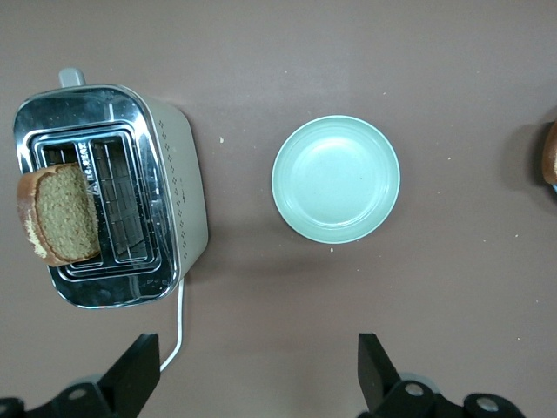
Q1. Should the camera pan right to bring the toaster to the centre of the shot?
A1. no

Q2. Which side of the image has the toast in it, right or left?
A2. left

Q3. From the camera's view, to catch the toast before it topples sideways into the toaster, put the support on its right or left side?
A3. right

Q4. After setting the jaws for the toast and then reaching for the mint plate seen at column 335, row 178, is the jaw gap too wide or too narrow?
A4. too narrow

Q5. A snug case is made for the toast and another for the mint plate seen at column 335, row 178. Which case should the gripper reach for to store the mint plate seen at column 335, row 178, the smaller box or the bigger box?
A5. the bigger box

